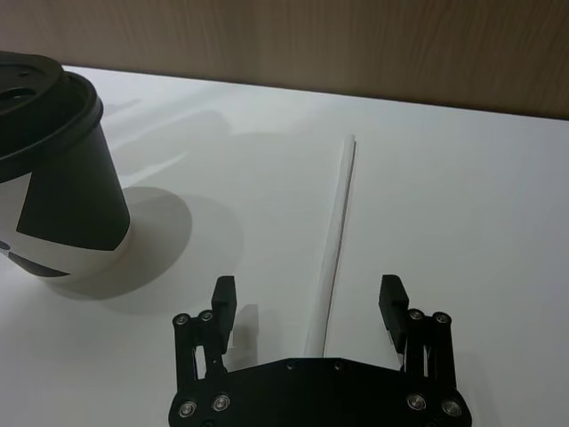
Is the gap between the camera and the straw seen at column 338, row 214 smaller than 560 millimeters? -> Yes
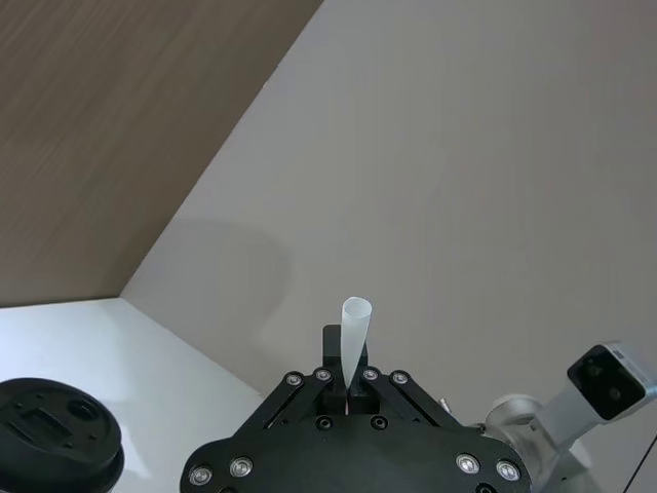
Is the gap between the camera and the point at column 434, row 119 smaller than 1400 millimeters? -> Yes
